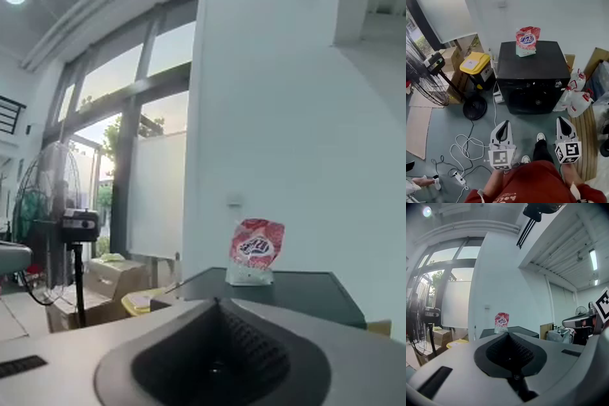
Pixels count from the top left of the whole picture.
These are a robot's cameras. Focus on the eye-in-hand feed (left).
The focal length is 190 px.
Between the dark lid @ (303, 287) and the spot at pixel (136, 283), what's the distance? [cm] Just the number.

147

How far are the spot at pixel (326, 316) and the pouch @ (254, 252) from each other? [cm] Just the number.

37

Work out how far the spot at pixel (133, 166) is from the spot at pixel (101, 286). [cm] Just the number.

136

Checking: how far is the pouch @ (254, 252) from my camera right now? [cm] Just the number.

74

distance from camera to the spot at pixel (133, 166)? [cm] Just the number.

225

